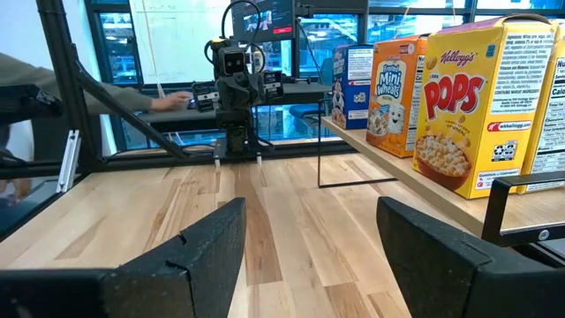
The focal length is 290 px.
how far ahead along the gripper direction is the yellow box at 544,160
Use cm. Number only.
8.9
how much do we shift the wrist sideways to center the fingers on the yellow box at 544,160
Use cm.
right 16.8
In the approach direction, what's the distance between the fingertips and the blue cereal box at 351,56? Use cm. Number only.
33.1
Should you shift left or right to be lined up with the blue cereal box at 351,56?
right
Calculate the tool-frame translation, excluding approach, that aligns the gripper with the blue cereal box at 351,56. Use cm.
right 7.8, then up 5.1
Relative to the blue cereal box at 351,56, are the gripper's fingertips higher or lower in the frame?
lower
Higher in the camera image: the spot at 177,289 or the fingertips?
the fingertips
